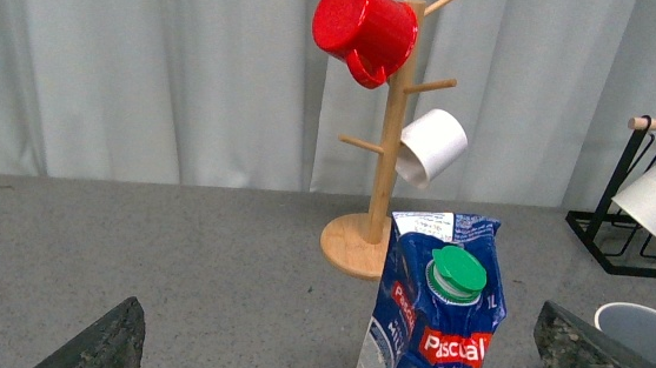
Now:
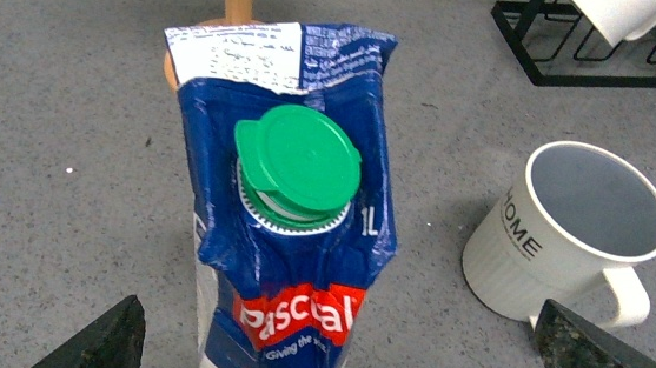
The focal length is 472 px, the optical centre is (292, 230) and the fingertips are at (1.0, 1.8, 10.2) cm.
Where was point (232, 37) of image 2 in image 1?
[423, 219]
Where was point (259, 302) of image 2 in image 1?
[438, 333]
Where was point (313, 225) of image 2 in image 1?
[464, 300]
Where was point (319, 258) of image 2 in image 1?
[465, 320]
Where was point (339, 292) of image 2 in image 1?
[477, 336]
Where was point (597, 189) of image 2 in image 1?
out of view
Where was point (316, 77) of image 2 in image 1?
[460, 237]
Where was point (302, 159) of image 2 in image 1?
[460, 267]
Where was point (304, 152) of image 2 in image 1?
[461, 264]
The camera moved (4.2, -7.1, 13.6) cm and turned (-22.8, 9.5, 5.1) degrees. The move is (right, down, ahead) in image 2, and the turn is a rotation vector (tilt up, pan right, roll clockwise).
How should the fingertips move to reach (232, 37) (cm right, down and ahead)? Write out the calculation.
Match in image 1: (423, 219)
Lens distortion: small
Without the rotation = (423, 219) rotated by (22.8, -9.5, -5.1) degrees = (339, 13)
Shift in x = 339 - 232 = 107 px
Pixels from centre = 339 - 292 = 47 px
Depth = (focal length * move right - pixels from centre * move ahead) / shift = (472 * 4.2 - 47 * 13.6) / 107 = (1982.4 - 639.2) / 107 = 1343.2 / 107 = 12.6 cm
Right of the camera = (x - centre x) * depth / focal length = (232 - 292) * 12.6 / 472 = -1.6 cm
Down from the camera = (y - centre y) * depth / focal length = (37 - 230) * 12.6 / 472 = -5.2 cm
Offset = (right, down, depth) - fingertips = (-1.6, -5.2, 12.6) - (1.0, 1.8, 10.2) = (-2.6, -7.0, 2.4) cm
Would the fingertips close on that exact spot? no
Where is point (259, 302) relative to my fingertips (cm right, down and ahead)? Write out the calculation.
Match in image 1: (438, 333)
Lens distortion: small
Without the rotation = (438, 333) rotated by (22.8, -9.5, -5.1) degrees = (355, 133)
Shift in y = 133 - 302 = -169 px
Pixels from centre = 133 - 230 = -97 px
Depth = (focal length * move down - pixels from centre * move ahead) / shift = (472 * (-7.1) - (-97) * 13.6) / (-169) = (-3351.2 - (-1319.2)) / (-169) = -2032 / (-169) = 12.0 cm
Right of the camera = (x - centre x) * depth / focal length = (259 - 292) * 12.0 / 472 = -0.8 cm
Down from the camera = (y - centre y) * depth / focal length = (302 - 230) * 12.0 / 472 = 1.8 cm
Offset = (right, down, depth) - fingertips = (-0.8, 1.8, 12.0) - (1.0, 1.8, 10.2) = (-1.8, 0.0, 1.8) cm
Would the fingertips close on that exact spot? no
